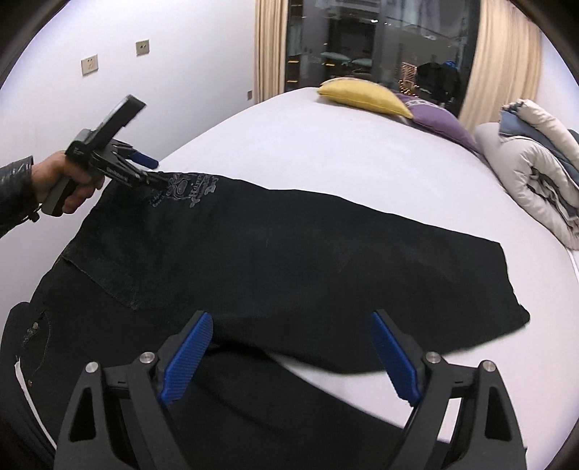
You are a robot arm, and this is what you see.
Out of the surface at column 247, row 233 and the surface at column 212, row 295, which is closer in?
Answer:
The surface at column 212, row 295.
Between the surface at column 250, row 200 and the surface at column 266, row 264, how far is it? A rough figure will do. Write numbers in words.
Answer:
Ten centimetres.
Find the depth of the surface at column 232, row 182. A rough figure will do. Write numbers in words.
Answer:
Twenty-nine centimetres.
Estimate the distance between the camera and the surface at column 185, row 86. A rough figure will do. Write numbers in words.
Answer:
One hundred twelve centimetres.
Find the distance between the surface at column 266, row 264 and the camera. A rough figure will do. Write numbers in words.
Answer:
Twenty-two centimetres.
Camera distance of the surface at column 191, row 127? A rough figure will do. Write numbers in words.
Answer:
One hundred thirty-eight centimetres.
